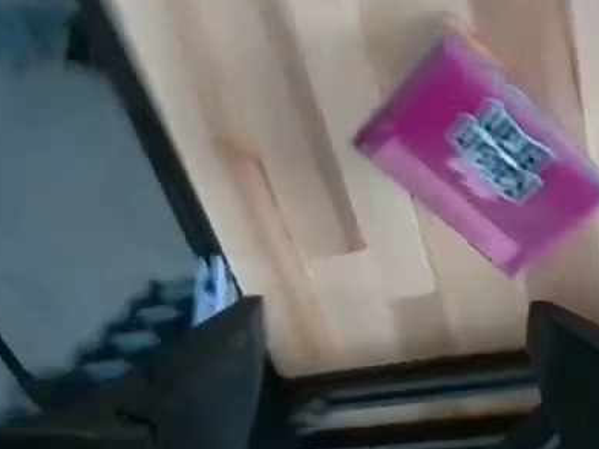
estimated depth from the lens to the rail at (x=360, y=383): 0.338 m
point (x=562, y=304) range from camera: 0.285 m
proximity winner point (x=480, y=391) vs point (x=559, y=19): point (x=559, y=19)
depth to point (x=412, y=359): 0.333 m
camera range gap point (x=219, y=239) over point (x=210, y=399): 0.263 m
